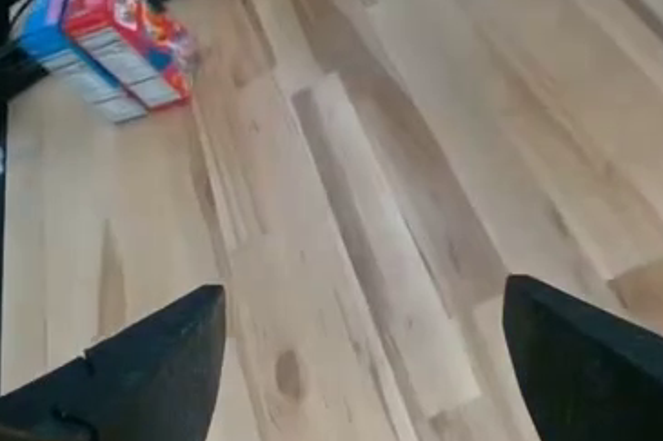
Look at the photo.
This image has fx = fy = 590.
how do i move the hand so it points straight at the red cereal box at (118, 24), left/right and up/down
6.4 inches left and 0.9 inches up

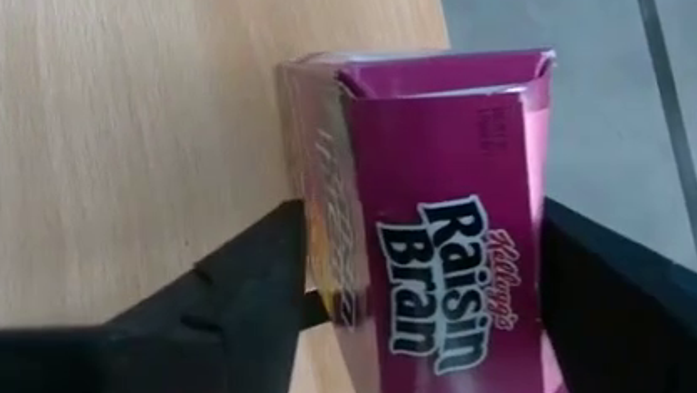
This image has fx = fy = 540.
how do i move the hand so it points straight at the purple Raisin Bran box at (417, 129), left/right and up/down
0.2 inches left and 1.1 inches up

